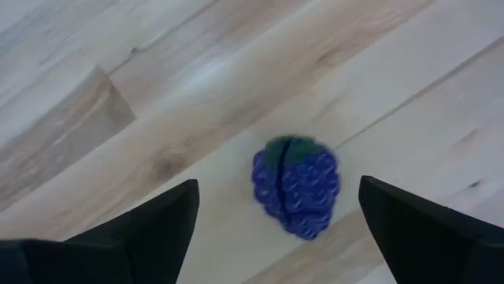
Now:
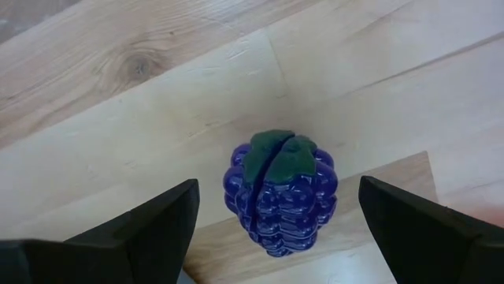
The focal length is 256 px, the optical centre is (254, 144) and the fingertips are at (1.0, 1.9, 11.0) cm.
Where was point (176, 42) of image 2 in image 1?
[191, 146]
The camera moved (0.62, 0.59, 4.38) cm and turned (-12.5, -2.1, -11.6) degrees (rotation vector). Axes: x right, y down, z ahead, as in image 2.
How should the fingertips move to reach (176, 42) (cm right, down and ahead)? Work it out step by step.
Same point in image 1: (191, 146)
Lens distortion: small
Corrected for the turn = (191, 146) rotated by (12.5, 2.1, 11.6) degrees = (206, 78)
Parallax in y = 78 - 42 = 36 px
Pixels from centre = 78 - 144 = -66 px
Depth = (focal length * move down - pixels from centre * move ahead) / parallax = (256 * 0.59 - (-66) * 4.38) / 36 = (151.04 - (-289.08)) / 36 = 440.12 / 36 = 12.2 cm
Right of the camera = (x - centre x) * depth / focal length = (176 - 254) * 12.2 / 256 = -3.7 cm
Down from the camera = (y - centre y) * depth / focal length = (42 - 144) * 12.2 / 256 = -4.9 cm
Offset = (right, down, depth) - fingertips = (-3.7, -4.9, 12.2) - (1.0, 1.9, 11.0) = (-4.7, -6.8, 1.2) cm
Between the fingers? no
